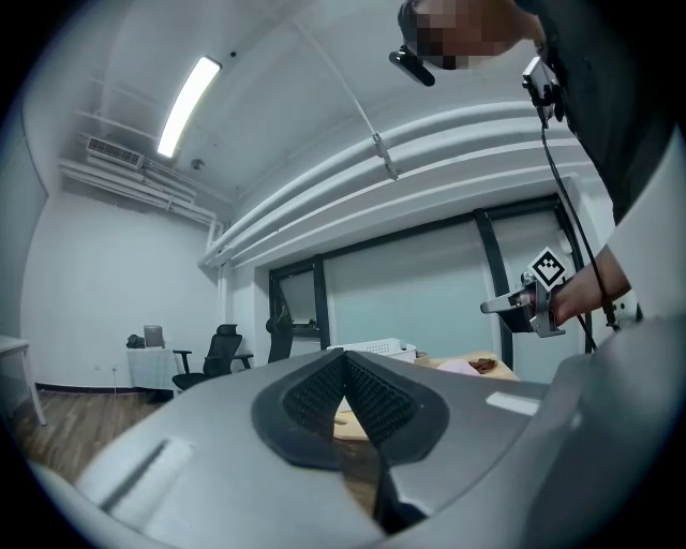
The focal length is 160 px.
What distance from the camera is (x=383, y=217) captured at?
4.187 ft

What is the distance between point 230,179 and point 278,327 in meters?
2.533

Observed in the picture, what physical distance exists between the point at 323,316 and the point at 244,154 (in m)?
2.514

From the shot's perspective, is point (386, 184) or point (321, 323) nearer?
point (386, 184)

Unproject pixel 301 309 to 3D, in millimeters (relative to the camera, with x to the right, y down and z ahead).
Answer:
(-576, 534, 2252)

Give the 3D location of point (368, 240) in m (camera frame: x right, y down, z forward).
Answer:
(0.272, -0.327, 1.645)

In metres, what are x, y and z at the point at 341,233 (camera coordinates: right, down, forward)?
(-0.004, -0.360, 1.464)

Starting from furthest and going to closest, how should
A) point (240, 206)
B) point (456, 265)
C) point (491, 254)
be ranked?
point (240, 206)
point (456, 265)
point (491, 254)

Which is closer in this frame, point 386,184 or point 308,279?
point 386,184

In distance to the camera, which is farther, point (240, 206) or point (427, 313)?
point (240, 206)

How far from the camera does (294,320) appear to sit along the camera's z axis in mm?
2369

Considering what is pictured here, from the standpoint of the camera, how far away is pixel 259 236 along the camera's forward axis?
1.673 meters

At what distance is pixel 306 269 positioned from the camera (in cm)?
201.0

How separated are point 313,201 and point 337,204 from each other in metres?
0.225

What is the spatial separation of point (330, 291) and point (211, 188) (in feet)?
9.140

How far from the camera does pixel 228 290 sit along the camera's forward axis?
236.1 cm

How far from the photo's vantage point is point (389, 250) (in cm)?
158.4

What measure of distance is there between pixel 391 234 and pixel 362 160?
0.802 m

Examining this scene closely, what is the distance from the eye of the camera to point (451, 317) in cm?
120.9

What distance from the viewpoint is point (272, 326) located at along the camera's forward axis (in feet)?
4.853

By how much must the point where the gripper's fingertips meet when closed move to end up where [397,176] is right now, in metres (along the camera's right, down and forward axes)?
(0.383, -0.733, 0.906)

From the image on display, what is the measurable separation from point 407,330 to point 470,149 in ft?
4.959

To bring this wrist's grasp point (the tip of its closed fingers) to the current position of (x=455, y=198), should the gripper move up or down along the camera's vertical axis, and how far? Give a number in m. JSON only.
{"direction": "up", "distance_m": 0.598}

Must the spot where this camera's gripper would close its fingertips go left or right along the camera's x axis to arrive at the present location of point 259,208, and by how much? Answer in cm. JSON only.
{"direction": "left", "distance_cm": 72.4}

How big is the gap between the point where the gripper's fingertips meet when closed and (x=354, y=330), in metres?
1.648

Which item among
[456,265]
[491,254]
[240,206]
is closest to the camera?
[491,254]

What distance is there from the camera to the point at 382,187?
1191mm
